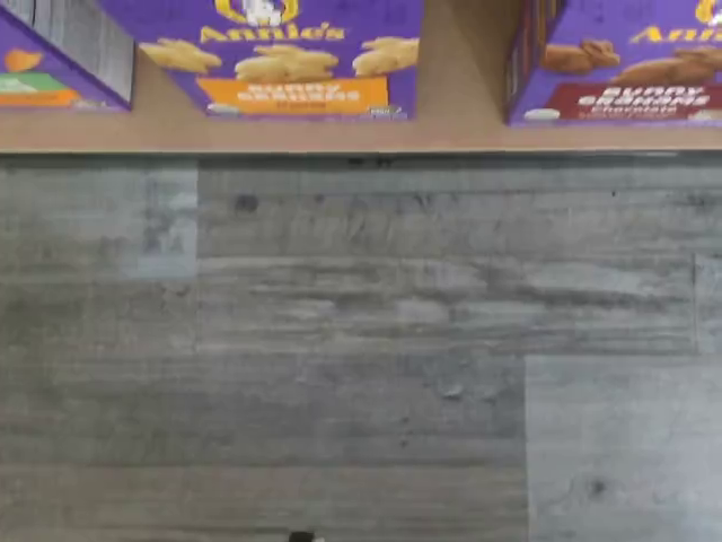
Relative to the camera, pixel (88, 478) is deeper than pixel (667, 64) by 0.18 m.
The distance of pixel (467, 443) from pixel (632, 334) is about 0.15 m.
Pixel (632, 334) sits 0.50 m from the camera.
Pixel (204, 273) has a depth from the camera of 0.52 m.
